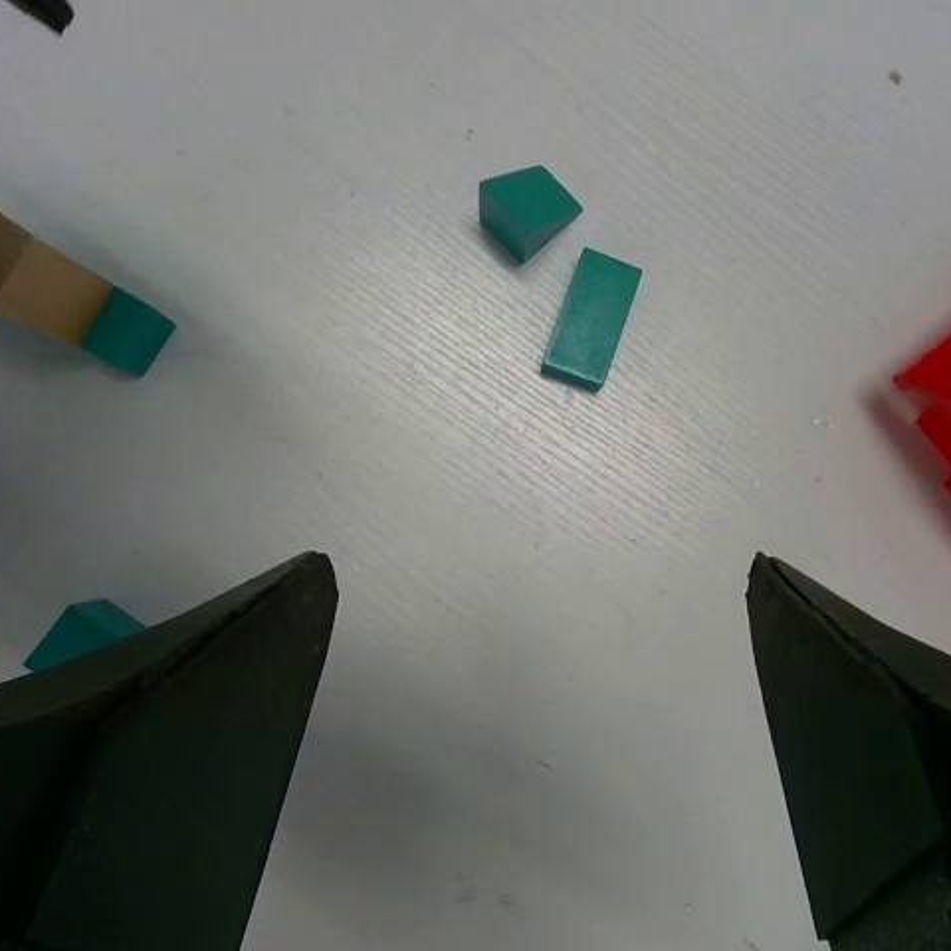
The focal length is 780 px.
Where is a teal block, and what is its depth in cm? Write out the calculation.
Position in the image: (579, 355)
Edges: (569, 383), (613, 258)
Size in pixels = √((613 - 569)² + (383 - 258)²) = 133 px
Real size ≈ 5.2 cm
Distance from the camera = focal length · real size / size in pixels = 780 · 5.2 / 133 = 30.5 cm
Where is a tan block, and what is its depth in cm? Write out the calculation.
Position in the image: (50, 296)
Edges: (33, 328), (72, 261)
Size in pixels = √((72 - 33)² + (328 - 261)²) = 78 px
Real size ≈ 2.4 cm
Distance from the camera = focal length · real size / size in pixels = 780 · 2.4 / 78 = 24.0 cm
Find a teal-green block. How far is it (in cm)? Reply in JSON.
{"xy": [526, 207], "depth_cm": 28.4}
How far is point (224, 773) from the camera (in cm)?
10.4
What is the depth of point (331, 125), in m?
0.303
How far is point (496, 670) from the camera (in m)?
0.299
